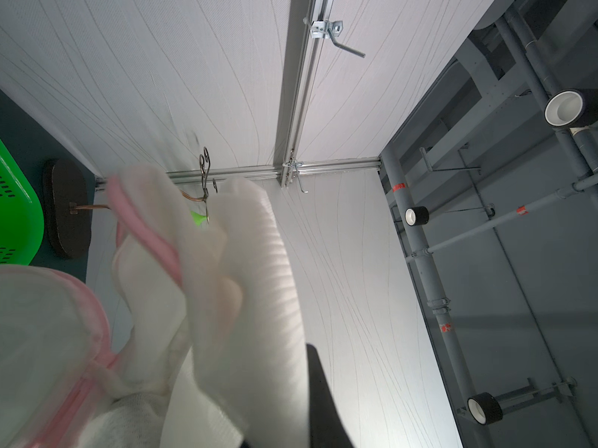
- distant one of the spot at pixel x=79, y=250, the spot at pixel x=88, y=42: The spot at pixel x=79, y=250.
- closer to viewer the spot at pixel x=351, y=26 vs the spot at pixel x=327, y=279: The spot at pixel x=351, y=26.
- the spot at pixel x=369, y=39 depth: 50.3 cm.
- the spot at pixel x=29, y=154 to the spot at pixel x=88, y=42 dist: 25.0 cm.
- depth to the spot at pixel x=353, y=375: 72.8 cm.
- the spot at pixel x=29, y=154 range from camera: 49.6 cm.
